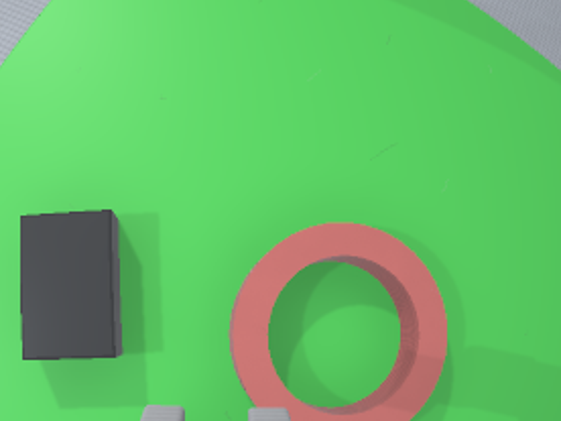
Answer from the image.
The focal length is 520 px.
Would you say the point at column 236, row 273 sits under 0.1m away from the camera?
no
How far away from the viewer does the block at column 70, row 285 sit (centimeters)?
21.8cm
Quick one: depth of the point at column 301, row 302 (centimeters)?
26.2cm
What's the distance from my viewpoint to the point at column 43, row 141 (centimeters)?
25.7cm
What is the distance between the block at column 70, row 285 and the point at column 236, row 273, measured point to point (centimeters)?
8.3cm
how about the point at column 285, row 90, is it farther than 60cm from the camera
no
